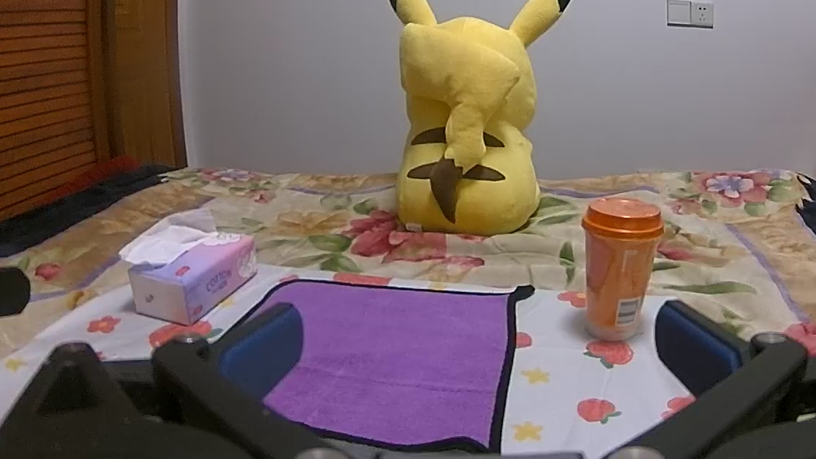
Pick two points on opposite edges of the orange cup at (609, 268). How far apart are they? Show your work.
Physical size ≈ 6.5 cm
Endpoints: (586, 268), (651, 268)
Size in the image = 651 − 586 = 65 px
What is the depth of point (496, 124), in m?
0.893
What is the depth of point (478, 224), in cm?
85.1
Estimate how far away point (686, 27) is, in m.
1.719
